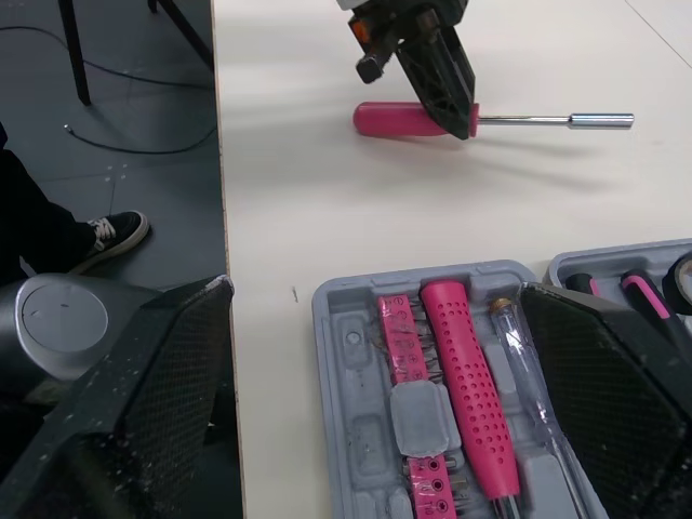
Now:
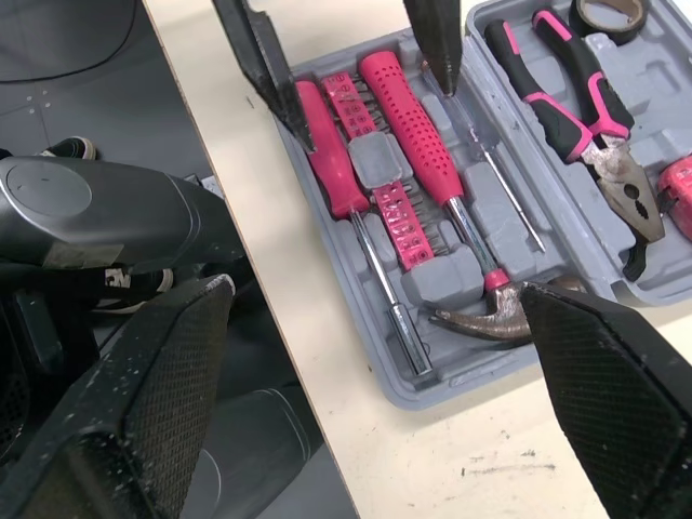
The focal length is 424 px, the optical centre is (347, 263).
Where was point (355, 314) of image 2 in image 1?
out of view
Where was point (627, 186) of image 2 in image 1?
out of view
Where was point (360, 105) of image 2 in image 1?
[414, 340]
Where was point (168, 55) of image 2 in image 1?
[226, 220]
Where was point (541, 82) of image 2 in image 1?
hidden
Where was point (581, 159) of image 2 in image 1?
hidden
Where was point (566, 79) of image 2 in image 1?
hidden
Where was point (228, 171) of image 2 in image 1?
[249, 372]
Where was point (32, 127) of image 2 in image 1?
[102, 192]
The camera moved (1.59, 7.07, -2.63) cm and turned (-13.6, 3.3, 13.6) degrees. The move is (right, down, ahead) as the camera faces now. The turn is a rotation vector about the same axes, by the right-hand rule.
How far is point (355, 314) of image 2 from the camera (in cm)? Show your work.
Match in image 1: out of view, so can't triangulate
Depth ≈ 20.6 cm
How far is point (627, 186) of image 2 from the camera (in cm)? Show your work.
Match in image 1: out of view, so can't triangulate
Depth ≈ 22.0 cm
